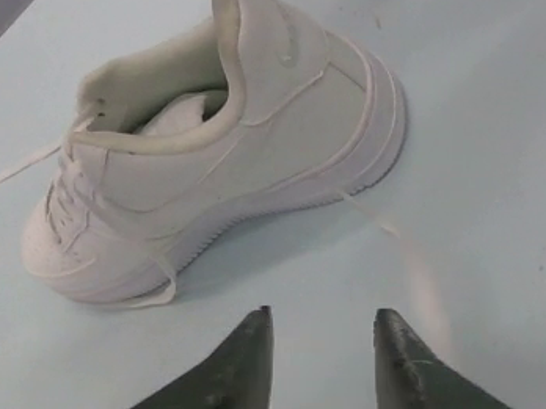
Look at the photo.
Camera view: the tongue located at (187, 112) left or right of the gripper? Left.
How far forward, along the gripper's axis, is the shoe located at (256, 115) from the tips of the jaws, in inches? Roughly 4.7 inches.
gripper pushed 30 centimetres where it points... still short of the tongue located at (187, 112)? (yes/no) No.
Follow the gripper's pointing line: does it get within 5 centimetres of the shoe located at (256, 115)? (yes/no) Yes.
